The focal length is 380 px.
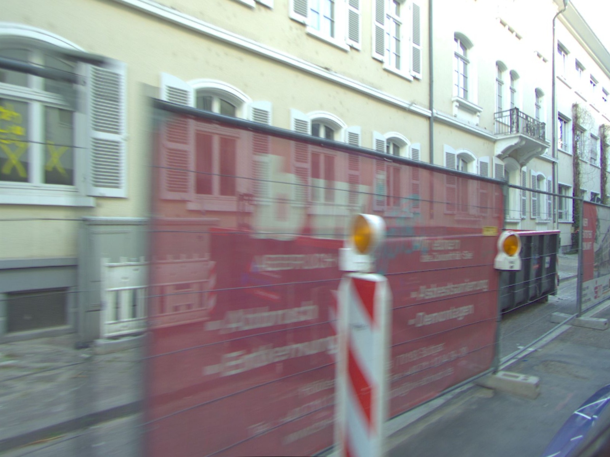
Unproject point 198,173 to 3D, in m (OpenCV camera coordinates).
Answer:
(-0.44, -0.22, 1.54)

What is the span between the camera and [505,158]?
51.2ft

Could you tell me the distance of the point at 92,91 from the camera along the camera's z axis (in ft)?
4.50

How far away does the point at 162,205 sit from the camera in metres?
1.48

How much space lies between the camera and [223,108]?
1562 mm

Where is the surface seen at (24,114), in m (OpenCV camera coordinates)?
(-3.89, -1.53, 5.01)

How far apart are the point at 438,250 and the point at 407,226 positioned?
1.55 ft

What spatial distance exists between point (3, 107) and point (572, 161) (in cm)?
2700

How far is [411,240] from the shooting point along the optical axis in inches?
109

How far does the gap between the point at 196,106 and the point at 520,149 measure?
1847 centimetres

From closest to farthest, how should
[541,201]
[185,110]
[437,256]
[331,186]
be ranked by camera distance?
1. [185,110]
2. [331,186]
3. [437,256]
4. [541,201]

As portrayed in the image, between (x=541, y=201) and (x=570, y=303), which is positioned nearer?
(x=570, y=303)

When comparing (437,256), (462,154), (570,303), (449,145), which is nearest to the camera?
(437,256)

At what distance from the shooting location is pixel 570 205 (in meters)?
23.7

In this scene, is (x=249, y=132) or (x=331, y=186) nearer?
(x=249, y=132)

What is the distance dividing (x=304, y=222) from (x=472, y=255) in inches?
80.8

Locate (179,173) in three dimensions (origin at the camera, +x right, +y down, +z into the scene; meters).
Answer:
(-0.48, -0.20, 1.41)

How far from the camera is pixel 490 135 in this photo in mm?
14763

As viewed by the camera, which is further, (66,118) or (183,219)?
(66,118)

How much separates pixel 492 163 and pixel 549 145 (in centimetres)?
708

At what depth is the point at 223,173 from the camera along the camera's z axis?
163 centimetres

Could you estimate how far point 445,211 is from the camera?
3.04m

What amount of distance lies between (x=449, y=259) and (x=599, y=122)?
32.0 m
